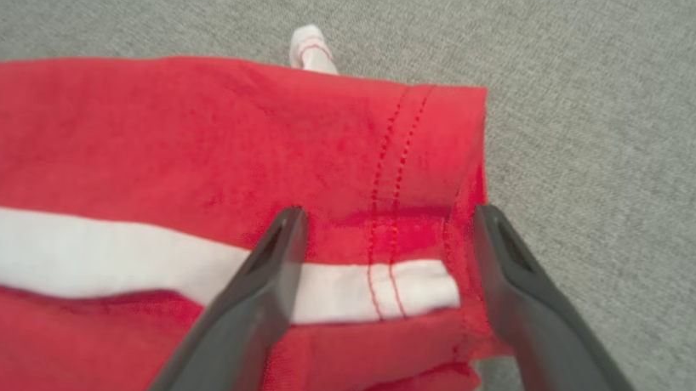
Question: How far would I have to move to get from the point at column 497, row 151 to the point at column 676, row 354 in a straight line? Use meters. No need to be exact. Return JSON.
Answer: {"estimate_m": 0.07}

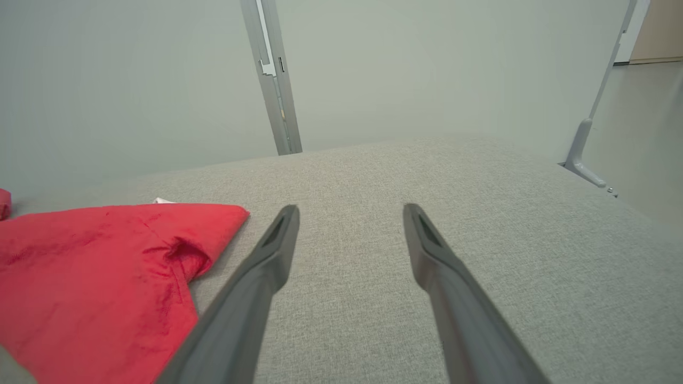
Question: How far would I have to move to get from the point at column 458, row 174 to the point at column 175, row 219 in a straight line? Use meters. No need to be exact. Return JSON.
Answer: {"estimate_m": 0.35}

